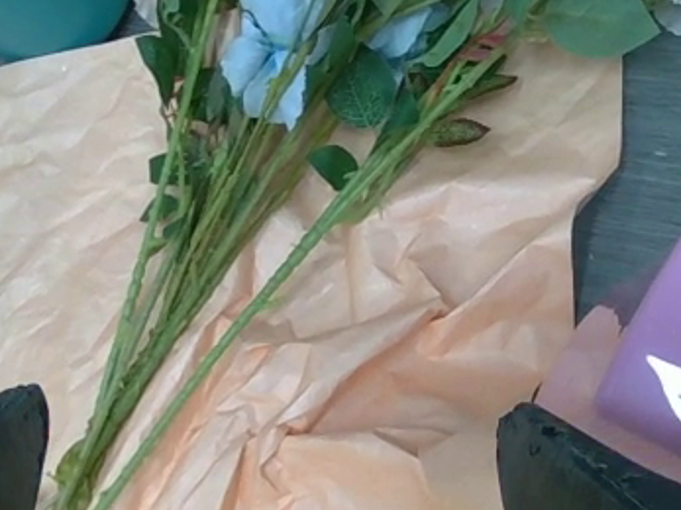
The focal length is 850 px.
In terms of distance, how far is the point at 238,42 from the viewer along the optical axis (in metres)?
0.371

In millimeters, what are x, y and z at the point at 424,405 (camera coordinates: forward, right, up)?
(343, 34, -61)

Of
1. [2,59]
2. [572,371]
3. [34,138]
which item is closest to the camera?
[572,371]

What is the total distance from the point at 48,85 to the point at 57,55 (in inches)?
0.68

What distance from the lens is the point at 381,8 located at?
371 mm

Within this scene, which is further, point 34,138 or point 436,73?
point 34,138

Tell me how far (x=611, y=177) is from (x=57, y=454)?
29.2 cm

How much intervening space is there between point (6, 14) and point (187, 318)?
197mm

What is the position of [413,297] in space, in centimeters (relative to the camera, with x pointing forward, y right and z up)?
(36.8, 3.0, -1.9)

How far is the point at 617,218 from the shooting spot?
1.171 ft

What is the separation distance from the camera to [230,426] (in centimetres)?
37.0

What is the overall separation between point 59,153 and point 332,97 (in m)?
0.174

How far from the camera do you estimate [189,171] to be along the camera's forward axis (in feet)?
1.399

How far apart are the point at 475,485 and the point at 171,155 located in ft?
0.742

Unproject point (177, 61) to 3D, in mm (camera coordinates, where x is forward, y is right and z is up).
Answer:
(426, -82, 96)

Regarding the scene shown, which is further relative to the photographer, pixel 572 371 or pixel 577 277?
pixel 577 277

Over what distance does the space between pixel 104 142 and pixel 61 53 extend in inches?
2.25

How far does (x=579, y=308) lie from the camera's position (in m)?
0.350

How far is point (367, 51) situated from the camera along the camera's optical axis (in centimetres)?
38.8

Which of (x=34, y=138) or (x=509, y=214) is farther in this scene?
(x=34, y=138)

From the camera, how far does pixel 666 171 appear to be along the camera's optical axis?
0.357 meters

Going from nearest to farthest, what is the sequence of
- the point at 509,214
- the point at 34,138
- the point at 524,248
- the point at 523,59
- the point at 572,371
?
the point at 572,371 < the point at 524,248 < the point at 509,214 < the point at 523,59 < the point at 34,138

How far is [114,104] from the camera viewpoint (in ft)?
1.535
